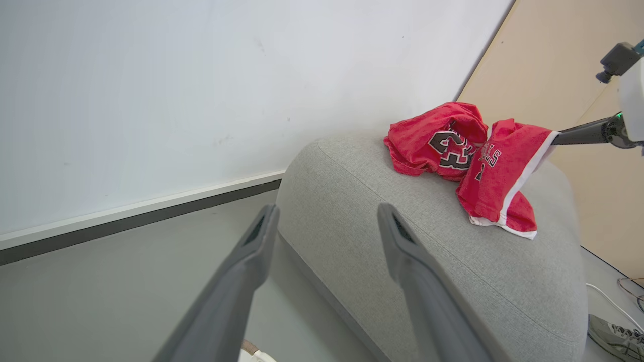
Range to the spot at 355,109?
That's 0.903 meters.
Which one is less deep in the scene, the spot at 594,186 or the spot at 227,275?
The spot at 227,275 is closest.
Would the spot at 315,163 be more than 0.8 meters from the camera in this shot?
no
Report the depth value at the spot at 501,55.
It's 1.147 meters away.
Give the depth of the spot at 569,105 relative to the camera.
The camera is 1.010 meters from the spot at 569,105.
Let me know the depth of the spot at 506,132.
Its depth is about 0.371 meters.
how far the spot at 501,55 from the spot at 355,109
I get 0.860 meters.
